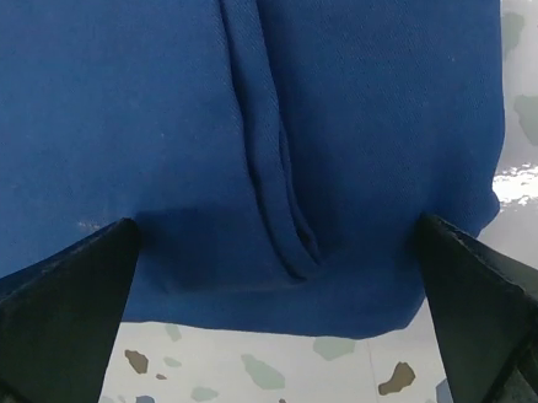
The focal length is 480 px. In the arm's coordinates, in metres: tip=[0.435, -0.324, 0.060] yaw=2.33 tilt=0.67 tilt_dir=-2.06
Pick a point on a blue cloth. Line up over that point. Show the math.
Blue cloth: pixel (235, 49)
Spot straight below the gripper: (277, 225)
Offset right in the picture ≈ -0.009 m
Offset up in the picture ≈ 0.053 m
Picture right, in the arm's axes = (cos(yaw), sin(yaw)) = (cos(2.33), sin(2.33)) = (-0.688, 0.725)
Picture up, in the arm's axes = (-sin(yaw), cos(yaw)) = (-0.725, -0.688)
Move = offset right × picture right + offset up × picture up = -0.009 × (-0.688, 0.725) + 0.053 × (-0.725, -0.688) = (-0.032, -0.043) m
Goal = tip + move = (0.435, -0.324) + (-0.032, -0.043) = (0.403, -0.367) m
Length of the move = √((-0.032)² + (-0.043)²) = 0.054 m
Already lined up (within 0.02 m)? 0.054 ≥ 0.02, so no
